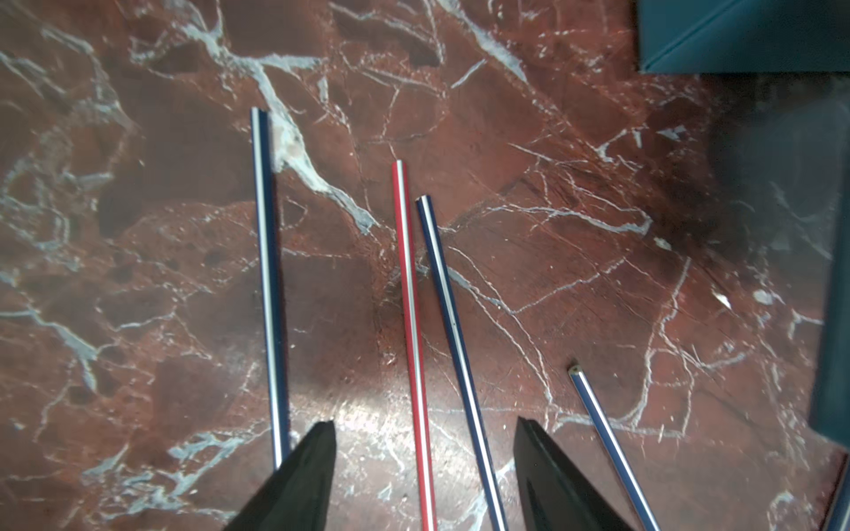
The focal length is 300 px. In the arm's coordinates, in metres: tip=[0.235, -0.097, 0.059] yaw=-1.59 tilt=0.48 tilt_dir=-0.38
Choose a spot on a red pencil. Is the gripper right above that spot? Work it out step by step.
Red pencil: at (399, 172)
Spot straight below the gripper: (406, 371)
Offset right in the image ~ -0.003 m
Offset up in the image ~ 0.090 m
Image right, in the arm's axes = (cos(yaw), sin(yaw)) = (cos(-1.59), sin(-1.59)) = (-0.019, -1.000)
Image up, in the arm's axes = (-sin(yaw), cos(yaw)) = (1.000, -0.019)
Move = offset right * image right + offset up * image up = -0.003 * (-0.019, -1.000) + 0.090 * (1.000, -0.019) = (0.090, 0.001) m
Goal = tip + move = (0.235, -0.097) + (0.090, 0.001) = (0.325, -0.096) m
Length of the move = sqrt(0.090**2 + 0.001**2) = 0.090 m
Lined up (within 0.02 m)? 0.090 >= 0.02, so no
